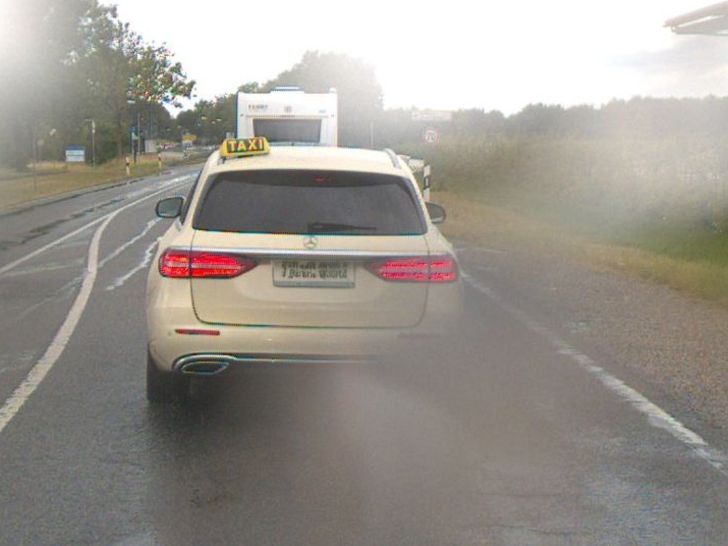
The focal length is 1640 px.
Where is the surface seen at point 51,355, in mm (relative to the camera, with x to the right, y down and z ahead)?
(-2235, 560, 11746)

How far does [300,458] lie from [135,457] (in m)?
0.86

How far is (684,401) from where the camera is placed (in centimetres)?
1033

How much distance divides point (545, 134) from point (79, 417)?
41.5 meters

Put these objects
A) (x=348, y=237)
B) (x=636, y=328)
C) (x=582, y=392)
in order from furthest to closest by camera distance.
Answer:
1. (x=636, y=328)
2. (x=582, y=392)
3. (x=348, y=237)

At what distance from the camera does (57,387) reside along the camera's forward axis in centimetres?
1018

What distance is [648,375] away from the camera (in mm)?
11626

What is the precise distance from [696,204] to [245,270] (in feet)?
76.1

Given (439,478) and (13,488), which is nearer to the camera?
(13,488)

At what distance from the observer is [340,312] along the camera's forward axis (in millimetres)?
8679

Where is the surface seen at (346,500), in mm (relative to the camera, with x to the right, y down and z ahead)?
(-94, 1123, 8647)

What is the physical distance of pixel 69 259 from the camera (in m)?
21.5

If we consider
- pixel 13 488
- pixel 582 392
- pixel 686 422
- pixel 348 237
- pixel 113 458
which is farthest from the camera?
pixel 582 392

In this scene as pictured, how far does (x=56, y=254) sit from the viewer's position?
22696mm

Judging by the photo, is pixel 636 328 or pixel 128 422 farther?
pixel 636 328

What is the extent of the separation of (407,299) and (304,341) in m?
0.59

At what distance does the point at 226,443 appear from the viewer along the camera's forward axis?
847 centimetres

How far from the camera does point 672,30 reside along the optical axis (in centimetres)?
7929

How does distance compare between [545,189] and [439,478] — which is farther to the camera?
[545,189]

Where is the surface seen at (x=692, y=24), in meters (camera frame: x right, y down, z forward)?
(15.89, -11.42, 79.47)

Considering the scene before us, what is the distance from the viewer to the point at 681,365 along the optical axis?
1208cm

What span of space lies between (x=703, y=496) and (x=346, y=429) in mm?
1982

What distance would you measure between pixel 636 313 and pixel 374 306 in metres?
7.98
